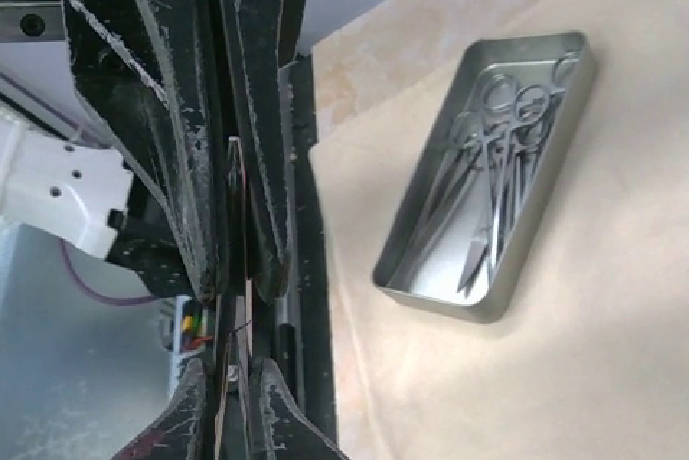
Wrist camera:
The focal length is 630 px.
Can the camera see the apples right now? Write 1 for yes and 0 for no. 0
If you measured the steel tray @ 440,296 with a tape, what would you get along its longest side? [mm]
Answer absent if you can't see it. ~195 millimetres
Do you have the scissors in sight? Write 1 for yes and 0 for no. 1
